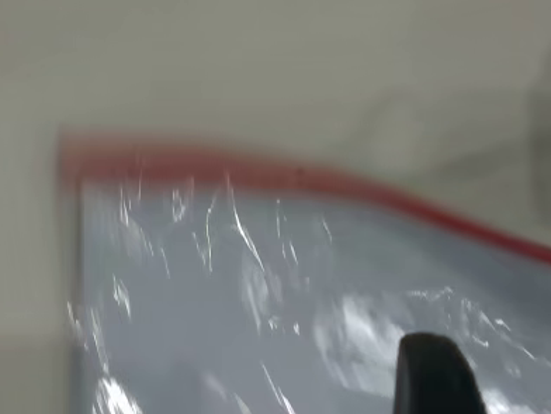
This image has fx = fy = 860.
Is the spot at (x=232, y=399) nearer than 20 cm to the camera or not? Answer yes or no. No
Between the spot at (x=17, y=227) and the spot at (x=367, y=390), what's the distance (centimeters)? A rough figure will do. Roughly 17 cm.
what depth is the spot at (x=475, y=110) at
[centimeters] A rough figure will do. 43 cm from the camera.
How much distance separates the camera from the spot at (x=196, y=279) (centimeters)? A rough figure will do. About 38 cm.
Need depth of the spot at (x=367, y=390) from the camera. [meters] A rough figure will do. 0.39 m.
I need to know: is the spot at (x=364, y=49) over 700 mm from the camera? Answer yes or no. No
